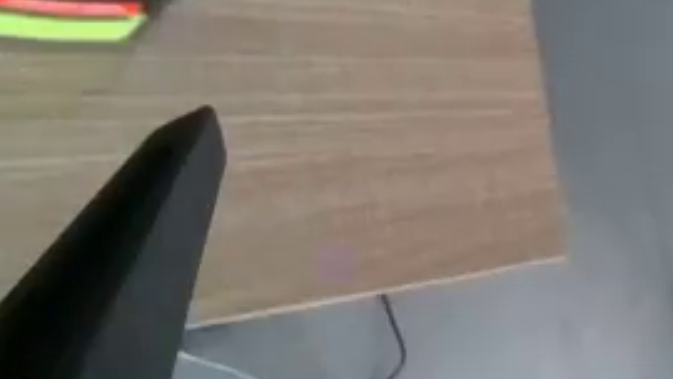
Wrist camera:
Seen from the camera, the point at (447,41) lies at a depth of 39 centimeters.
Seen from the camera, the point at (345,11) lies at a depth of 37 centimeters.
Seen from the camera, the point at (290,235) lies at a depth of 34 centimeters.
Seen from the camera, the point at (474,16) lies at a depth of 40 centimeters.
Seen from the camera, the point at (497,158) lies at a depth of 40 centimeters.
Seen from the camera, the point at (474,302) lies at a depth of 126 centimeters.
